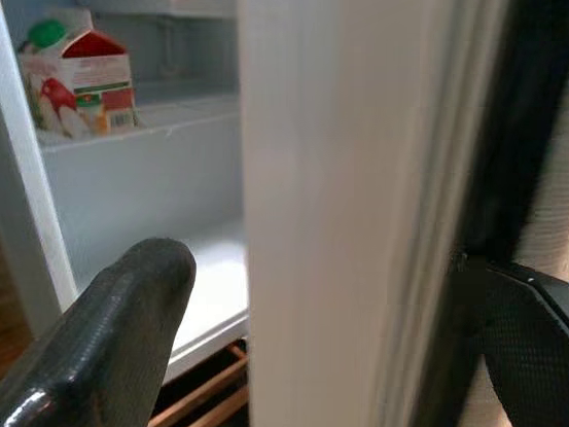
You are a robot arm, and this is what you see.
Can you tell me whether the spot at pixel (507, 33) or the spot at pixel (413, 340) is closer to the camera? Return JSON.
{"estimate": "spot at pixel (507, 33)"}
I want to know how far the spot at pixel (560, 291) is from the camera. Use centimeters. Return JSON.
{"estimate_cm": 7}
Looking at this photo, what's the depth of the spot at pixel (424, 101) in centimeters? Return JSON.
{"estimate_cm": 9}
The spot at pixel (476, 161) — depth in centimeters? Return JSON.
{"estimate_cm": 9}
